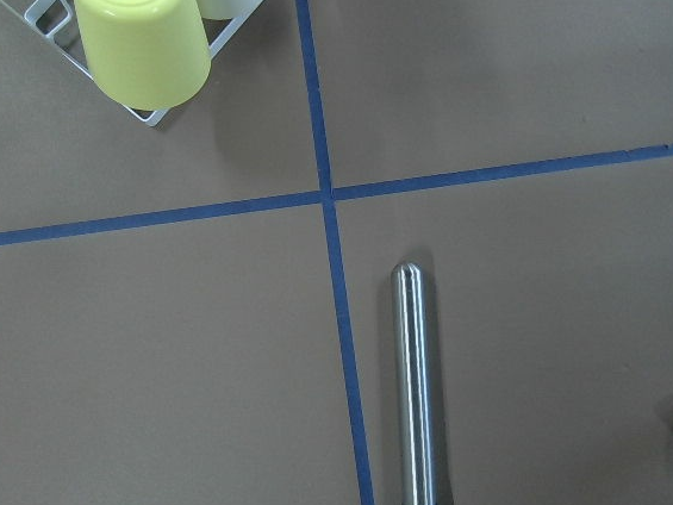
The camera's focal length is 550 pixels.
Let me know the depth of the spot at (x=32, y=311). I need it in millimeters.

It's about 430 millimeters away.

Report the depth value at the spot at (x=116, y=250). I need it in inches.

Roughly 17 inches from the viewpoint.

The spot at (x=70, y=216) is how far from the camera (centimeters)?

That's 43 centimeters.

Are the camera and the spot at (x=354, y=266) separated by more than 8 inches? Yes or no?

Yes

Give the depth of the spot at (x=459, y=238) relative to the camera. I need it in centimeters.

Estimated at 42 centimeters.

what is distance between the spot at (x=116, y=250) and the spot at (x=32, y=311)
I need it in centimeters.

Roughly 8 centimeters.

